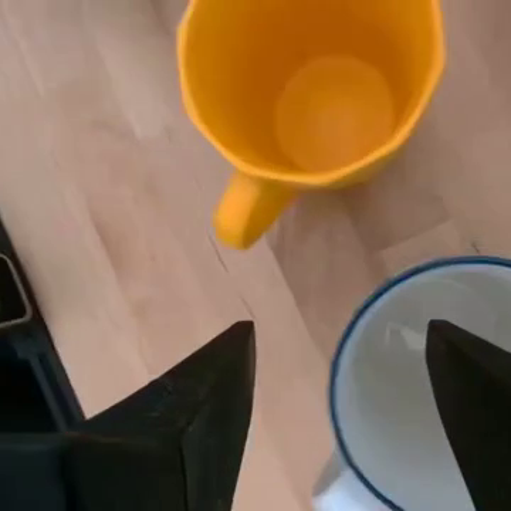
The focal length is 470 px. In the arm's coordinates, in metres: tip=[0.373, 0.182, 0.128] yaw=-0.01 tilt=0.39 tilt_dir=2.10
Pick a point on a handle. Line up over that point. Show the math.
Handle: pixel (257, 198)
Where the gripper would land: (358, 318)
Gap right in the picture: about -0.040 m
Gap up in the picture: about 0.039 m
Picture right, in the arm's axes = (cos(yaw), sin(yaw)) = (cos(-0.01), sin(-0.01)) = (1.000, -0.010)
Picture up, in the arm's axes = (-sin(yaw), cos(yaw)) = (0.010, 1.000)
Move = gap right * picture right + gap up * picture up = -0.040 * (1.000, -0.010) + 0.039 * (0.010, 1.000) = (-0.040, 0.039) m
Goal = tip + move = (0.373, 0.182) + (-0.040, 0.039) = (0.333, 0.221) m
Distance to move = sqrt((-0.040)^2 + 0.039^2) = 0.056 m
Already lined up (within 0.02 m)? 0.056 >= 0.02, so no
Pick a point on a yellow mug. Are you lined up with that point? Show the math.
Yellow mug: pixel (311, 73)
Where the gripper would land: (358, 318)
Gap right in the picture: about -0.035 m
Gap up in the picture: about 0.111 m
Picture right, in the arm's axes = (cos(yaw), sin(yaw)) = (cos(-0.01), sin(-0.01)) = (1.000, -0.010)
Picture up, in the arm's axes = (-sin(yaw), cos(yaw)) = (0.010, 1.000)
Move = gap right * picture right + gap up * picture up = -0.035 * (1.000, -0.010) + 0.111 * (0.010, 1.000) = (-0.034, 0.111) m
Goal = tip + move = (0.373, 0.182) + (-0.034, 0.111) = (0.339, 0.293) m
Distance to move = sqrt((-0.034)^2 + 0.111^2) = 0.116 m
Lined up (within 0.02 m)? 0.116 >= 0.02, so no
